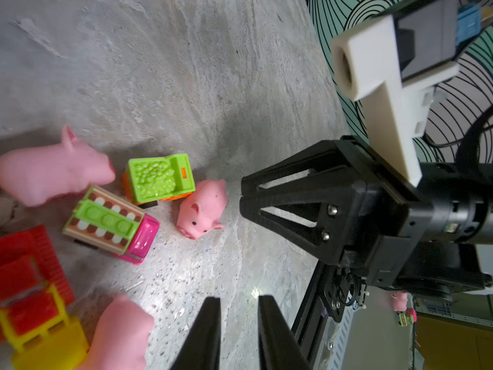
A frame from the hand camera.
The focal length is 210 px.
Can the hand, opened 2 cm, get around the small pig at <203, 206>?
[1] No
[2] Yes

1

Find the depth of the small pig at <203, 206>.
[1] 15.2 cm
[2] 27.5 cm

1

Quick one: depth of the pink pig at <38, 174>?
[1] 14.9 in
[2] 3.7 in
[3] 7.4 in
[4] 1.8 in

2

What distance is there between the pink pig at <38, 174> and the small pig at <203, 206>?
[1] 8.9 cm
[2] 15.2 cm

1

